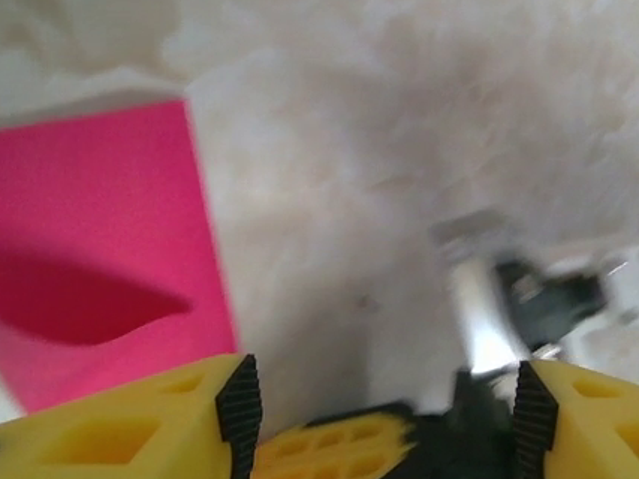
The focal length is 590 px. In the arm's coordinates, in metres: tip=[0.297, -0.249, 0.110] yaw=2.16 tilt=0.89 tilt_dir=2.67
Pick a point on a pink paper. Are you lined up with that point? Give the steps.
Pink paper: at (66, 247)
Where the gripper would land, going straight down: (134, 281)
Offset right in the picture ≈ -0.017 m
Offset up in the picture ≈ 0.011 m
Picture right, in the arm's axes = (cos(yaw), sin(yaw)) = (cos(2.16), sin(2.16)) = (-0.556, 0.831)
Picture up, in the arm's axes = (-sin(yaw), cos(yaw)) = (-0.831, -0.556)
Move = offset right × picture right + offset up × picture up = -0.017 × (-0.556, 0.831) + 0.011 × (-0.831, -0.556) = (0.000, -0.020) m
Target = tip + move = (0.297, -0.249) + (0.000, -0.020) = (0.297, -0.269) m
Distance to move = √(0.000² + (-0.020)²) = 0.02000 m
Lined up (within 0.02 m)? 0.02000 ≥ 0.02, so no
